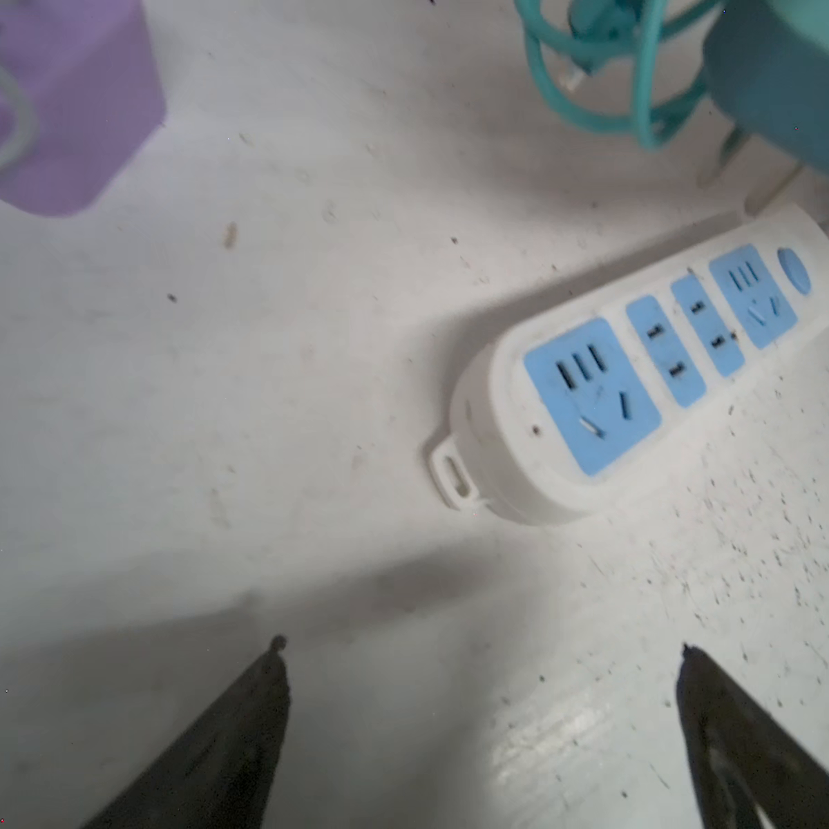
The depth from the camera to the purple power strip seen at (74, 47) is 0.095 meters.
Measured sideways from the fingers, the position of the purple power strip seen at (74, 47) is 0.083 meters to the left.
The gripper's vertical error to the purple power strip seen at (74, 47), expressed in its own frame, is 0.106 meters up.
